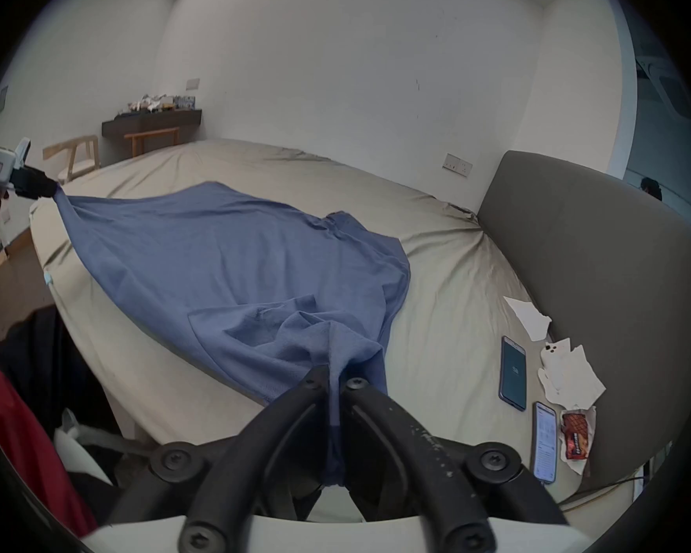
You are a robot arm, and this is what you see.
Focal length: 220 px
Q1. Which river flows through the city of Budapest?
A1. The Danube

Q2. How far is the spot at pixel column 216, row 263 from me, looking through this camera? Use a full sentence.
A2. The estimated depth of the spot at pixel column 216, row 263 from the camera is 324 mm.

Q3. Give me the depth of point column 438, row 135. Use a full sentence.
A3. Point column 438, row 135 is at a depth of 1086 mm.

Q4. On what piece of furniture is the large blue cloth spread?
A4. A bed

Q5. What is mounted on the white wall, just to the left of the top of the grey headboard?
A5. Electrical wall sockets or switches

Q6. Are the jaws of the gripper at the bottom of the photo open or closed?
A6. Closed, pinching blue fabric

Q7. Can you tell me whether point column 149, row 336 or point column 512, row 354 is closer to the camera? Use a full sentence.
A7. Between point column 512, row 354 and point column 149, row 336, the nearer to the camera turns out to be point column 149, row 336.

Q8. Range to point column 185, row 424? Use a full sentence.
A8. The depth at point column 185, row 424 is 159 mm.

